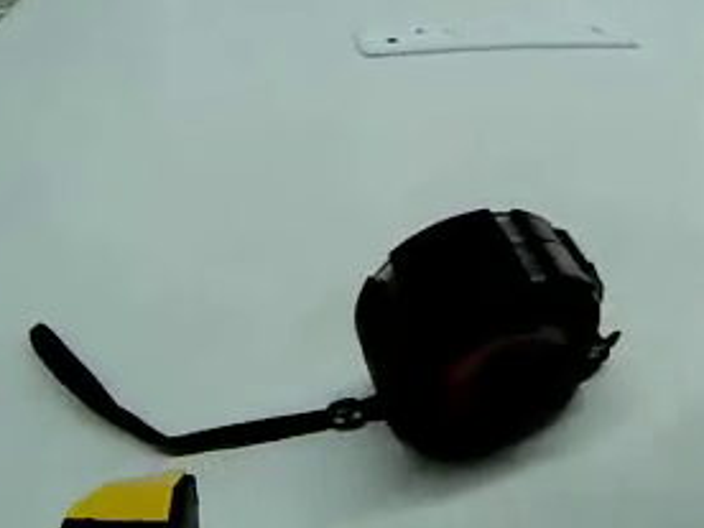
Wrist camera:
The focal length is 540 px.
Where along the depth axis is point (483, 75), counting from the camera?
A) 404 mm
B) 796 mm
A

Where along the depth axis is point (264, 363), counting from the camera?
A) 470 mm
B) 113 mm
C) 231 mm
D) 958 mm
C

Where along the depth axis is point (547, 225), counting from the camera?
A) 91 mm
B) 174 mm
B

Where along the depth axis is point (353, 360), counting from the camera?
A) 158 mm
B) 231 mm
B

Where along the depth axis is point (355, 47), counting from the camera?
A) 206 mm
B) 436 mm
B

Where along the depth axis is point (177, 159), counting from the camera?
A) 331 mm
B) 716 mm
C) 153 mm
A

